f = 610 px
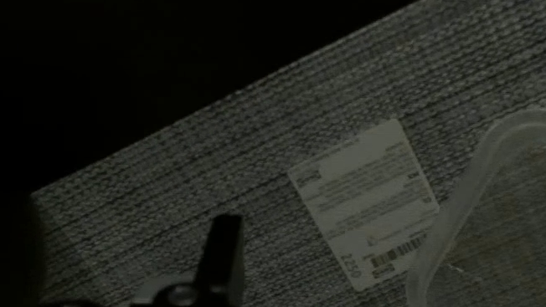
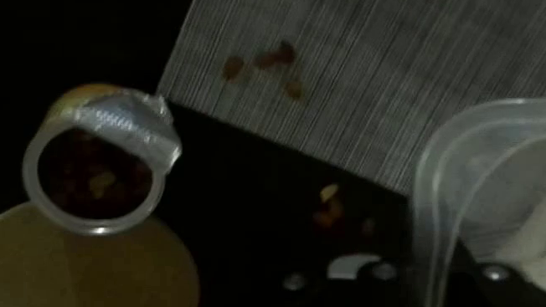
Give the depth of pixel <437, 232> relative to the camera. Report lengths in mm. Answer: Around 146 millimetres.
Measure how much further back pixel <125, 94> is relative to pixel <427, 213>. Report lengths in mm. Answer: 259 millimetres farther.
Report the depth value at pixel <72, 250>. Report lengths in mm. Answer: Close to 487 millimetres.
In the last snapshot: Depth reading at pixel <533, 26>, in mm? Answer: 460 millimetres.
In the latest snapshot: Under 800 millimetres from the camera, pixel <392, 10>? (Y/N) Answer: Y
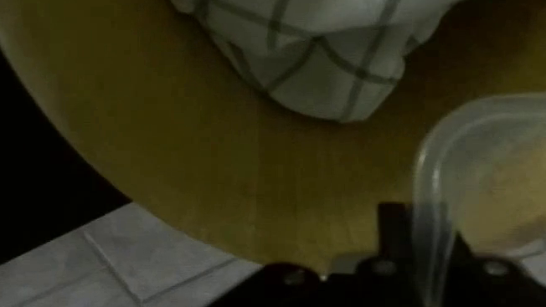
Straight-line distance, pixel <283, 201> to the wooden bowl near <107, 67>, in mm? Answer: I'd say 90 millimetres.
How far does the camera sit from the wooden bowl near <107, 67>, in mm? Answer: 216 millimetres from the camera.
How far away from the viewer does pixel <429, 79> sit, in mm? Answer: Looks like 307 millimetres.
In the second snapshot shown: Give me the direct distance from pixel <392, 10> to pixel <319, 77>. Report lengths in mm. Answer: Close to 70 millimetres.
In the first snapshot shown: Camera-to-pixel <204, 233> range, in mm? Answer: About 238 millimetres.
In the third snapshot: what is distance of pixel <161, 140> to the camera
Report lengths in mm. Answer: Depth: 229 millimetres.
